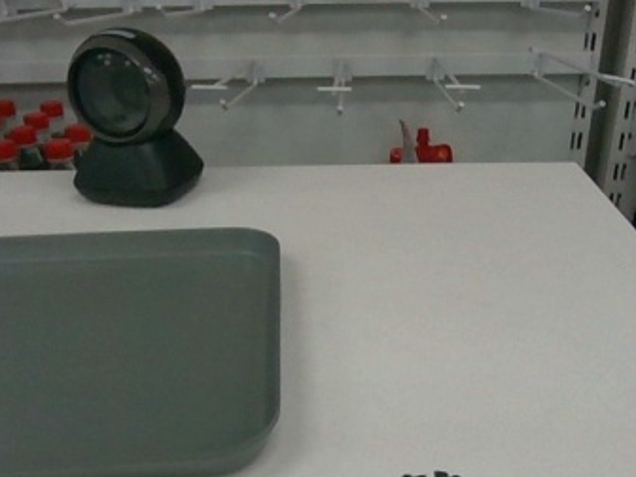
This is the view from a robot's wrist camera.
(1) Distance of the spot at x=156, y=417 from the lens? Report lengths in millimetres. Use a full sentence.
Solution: The depth of the spot at x=156, y=417 is 375 millimetres.
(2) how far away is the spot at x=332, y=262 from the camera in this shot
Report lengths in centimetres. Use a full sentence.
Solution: The camera is separated from the spot at x=332, y=262 by 54.2 centimetres.
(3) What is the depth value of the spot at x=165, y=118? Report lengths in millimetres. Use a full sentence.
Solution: The distance between the lens and the spot at x=165, y=118 is 633 millimetres.
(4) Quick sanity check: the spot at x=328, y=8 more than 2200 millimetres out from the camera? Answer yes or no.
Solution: no
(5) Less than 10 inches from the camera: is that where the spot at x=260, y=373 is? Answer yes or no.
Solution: no
